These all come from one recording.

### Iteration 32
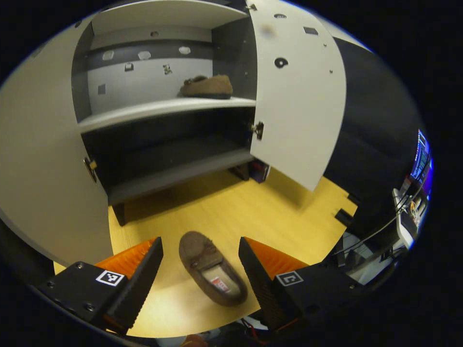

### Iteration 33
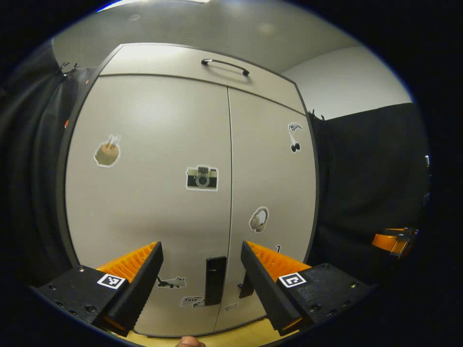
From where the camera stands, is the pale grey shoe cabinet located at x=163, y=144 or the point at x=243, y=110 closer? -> The pale grey shoe cabinet located at x=163, y=144.
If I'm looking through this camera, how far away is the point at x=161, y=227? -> Approximately 16.8 centimeters.
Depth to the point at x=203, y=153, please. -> Approximately 21.3 centimeters.
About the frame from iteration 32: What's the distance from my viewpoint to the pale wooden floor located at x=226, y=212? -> Approximately 45.2 centimeters.
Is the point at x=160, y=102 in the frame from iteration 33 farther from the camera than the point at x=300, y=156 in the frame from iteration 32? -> No.
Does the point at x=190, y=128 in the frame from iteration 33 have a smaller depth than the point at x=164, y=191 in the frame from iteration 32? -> Yes.
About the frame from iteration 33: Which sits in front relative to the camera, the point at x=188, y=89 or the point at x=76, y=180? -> The point at x=76, y=180.
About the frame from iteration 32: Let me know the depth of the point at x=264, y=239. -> Approximately 38.0 centimeters.
